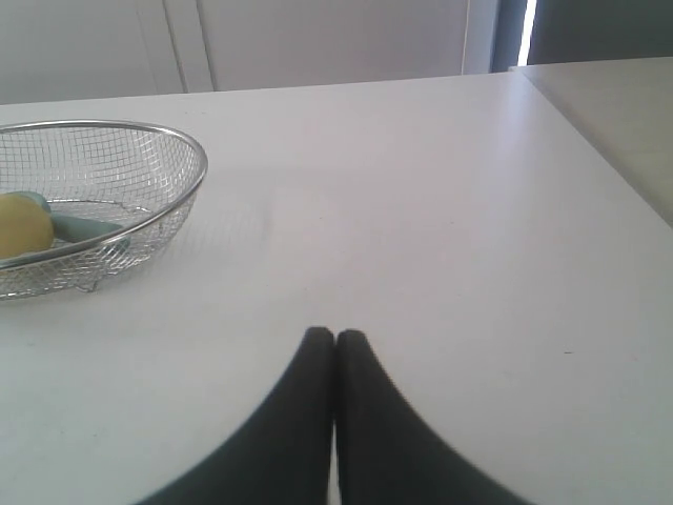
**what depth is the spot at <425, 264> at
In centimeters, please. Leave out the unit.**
39.1

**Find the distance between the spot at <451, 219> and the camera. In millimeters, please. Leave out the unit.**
436

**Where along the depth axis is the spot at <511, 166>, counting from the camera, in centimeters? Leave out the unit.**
50.1

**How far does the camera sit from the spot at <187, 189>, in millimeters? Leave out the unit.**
370

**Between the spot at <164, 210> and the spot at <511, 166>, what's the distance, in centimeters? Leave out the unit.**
32.6

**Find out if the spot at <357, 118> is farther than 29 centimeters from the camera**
yep

